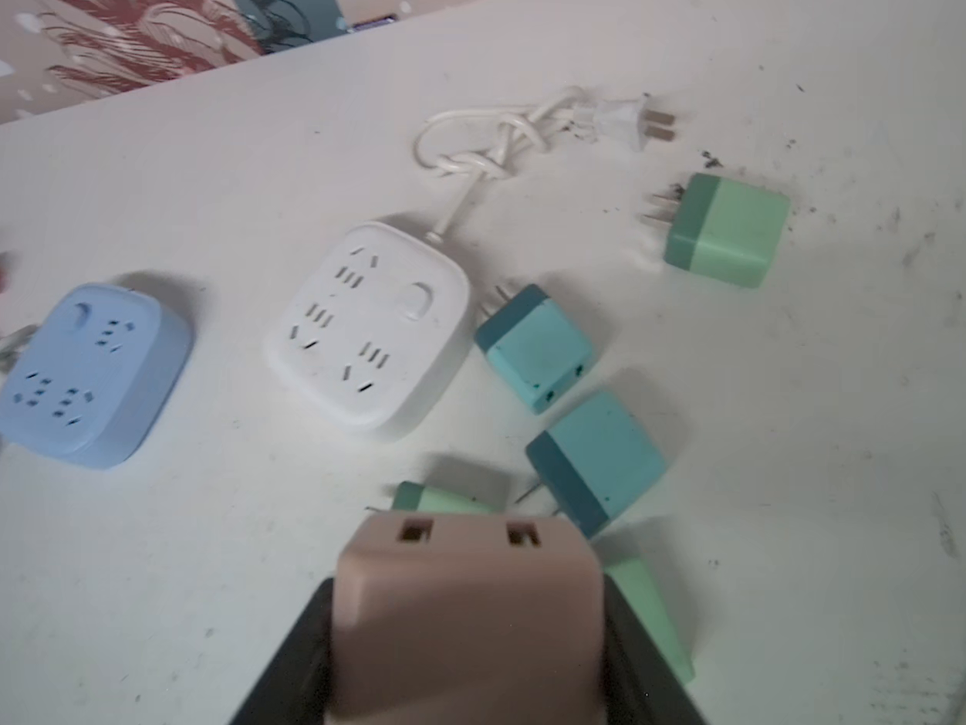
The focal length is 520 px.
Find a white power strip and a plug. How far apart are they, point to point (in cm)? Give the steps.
White power strip: pixel (368, 342), depth ≈ 26.2 cm
Plug: pixel (532, 342), depth ≈ 24.2 cm
Offset across the image ≈ 8.0 cm
Depth offset = 26.2 - 24.2 = 2.0 cm
Total distance = √(offset across the image² + depth offset²) = √(8.0² + 2.0²) = 8.2 cm
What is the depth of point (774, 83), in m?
0.302
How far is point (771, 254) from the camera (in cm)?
23.4
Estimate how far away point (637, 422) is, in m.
0.240
